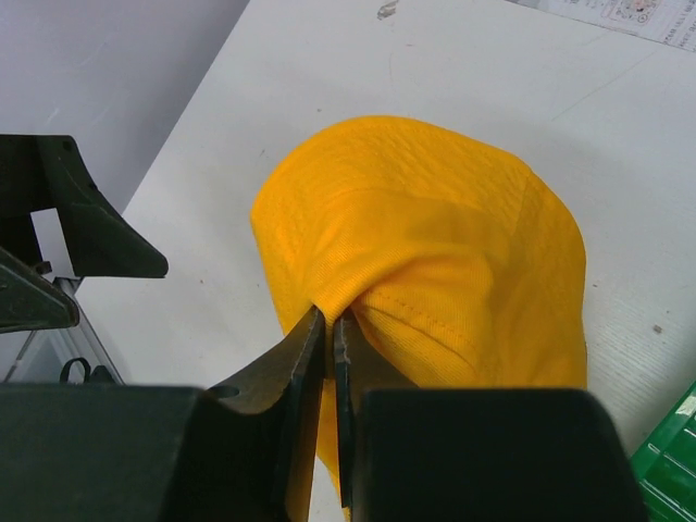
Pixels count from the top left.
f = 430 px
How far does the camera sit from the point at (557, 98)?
About 16.4 in from the camera.
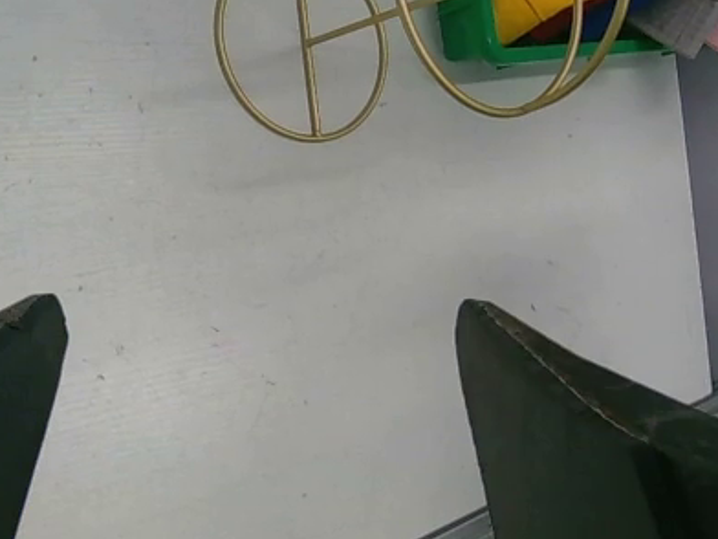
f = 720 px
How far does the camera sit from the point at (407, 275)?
About 22.6 in from the camera.
